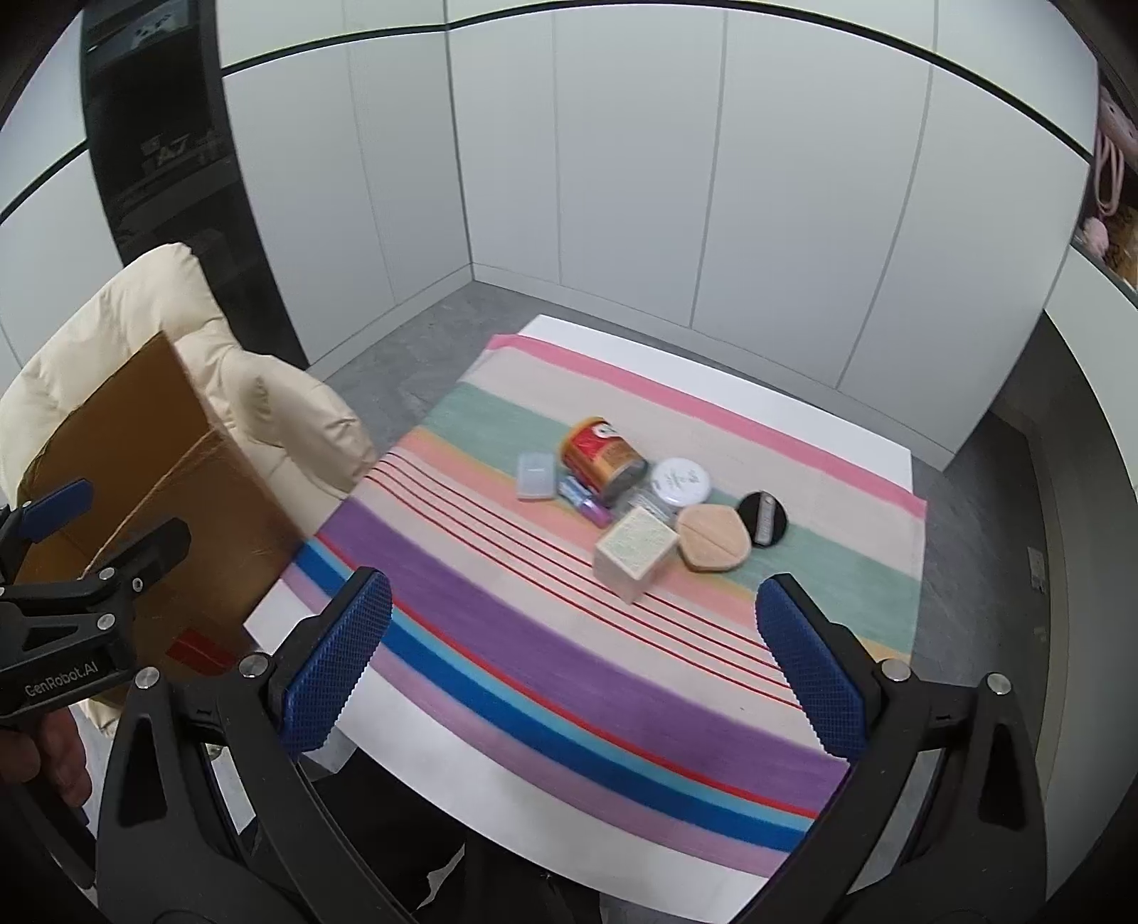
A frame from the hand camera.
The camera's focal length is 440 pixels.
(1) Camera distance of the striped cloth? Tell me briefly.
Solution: Estimated at 316 mm.
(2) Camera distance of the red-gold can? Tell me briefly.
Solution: Estimated at 368 mm.
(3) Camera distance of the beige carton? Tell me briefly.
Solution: Estimated at 310 mm.
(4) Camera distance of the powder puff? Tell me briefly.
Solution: Estimated at 348 mm.
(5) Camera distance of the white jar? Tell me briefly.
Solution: Estimated at 394 mm.
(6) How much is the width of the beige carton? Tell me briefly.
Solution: 68 mm wide.
